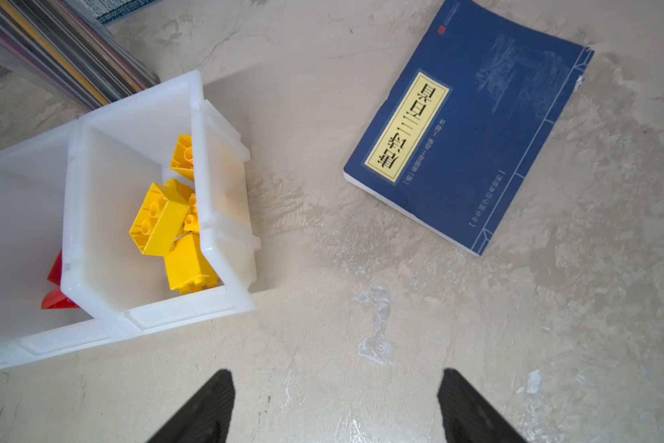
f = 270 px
Question: Bucketing x into two bins where bin 0 is the right half, which does the dark blue book fall in, column 0 or column 1?
Answer: column 0

Question: After turning the image a quarter turn counterclockwise, would the dark blue book sit above or below the small yellow lego @ (164, 211)?
Answer: above

Question: In normalised coordinates running from -1 at the right edge to +1 at the left edge, is the small yellow lego @ (164, 211)'s horizontal coordinate positive or negative?
Answer: positive

